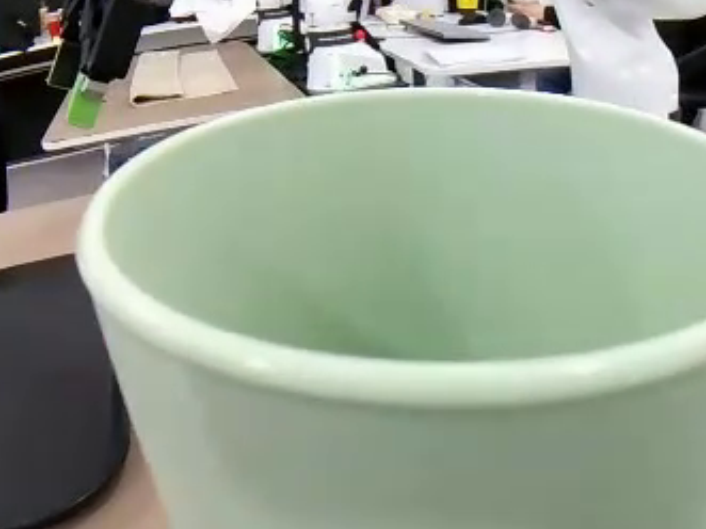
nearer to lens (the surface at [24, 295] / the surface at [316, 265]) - the surface at [316, 265]
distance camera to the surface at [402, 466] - 6.0 centimeters
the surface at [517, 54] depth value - 191.2 centimeters
